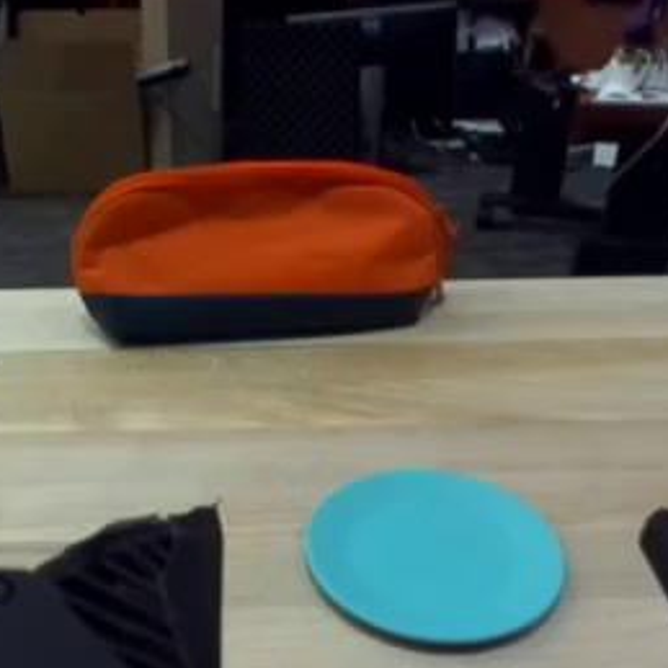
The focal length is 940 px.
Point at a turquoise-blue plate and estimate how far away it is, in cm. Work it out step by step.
Location: (432, 555)
Edge pixels: (308, 559), (563, 559)
Apparent span = 563 - 308 = 255 px
Real span ≈ 11.4 cm
Depth = focal length · real span / apparent span = 940 · 11.4 / 255 = 42.0 cm
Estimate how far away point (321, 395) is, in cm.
54.8
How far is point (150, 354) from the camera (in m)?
0.59
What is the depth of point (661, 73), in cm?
139.4
